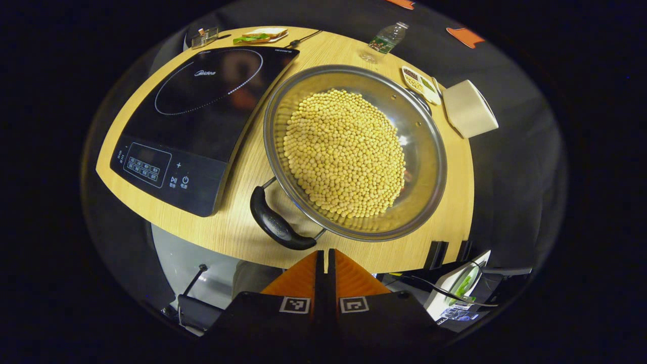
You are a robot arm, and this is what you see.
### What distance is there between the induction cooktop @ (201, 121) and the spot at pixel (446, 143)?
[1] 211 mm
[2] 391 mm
2

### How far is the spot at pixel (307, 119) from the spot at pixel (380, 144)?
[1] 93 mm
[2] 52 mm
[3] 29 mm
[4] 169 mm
1

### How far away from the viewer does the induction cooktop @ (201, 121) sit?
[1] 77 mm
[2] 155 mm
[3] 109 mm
3

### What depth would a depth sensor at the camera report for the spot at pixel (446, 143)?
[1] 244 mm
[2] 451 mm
1

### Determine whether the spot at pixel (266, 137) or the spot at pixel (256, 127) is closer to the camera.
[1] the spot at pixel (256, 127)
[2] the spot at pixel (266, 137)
2

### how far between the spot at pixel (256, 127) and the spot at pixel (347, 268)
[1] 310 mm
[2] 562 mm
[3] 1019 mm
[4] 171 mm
4

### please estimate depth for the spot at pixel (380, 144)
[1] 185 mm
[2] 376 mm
1

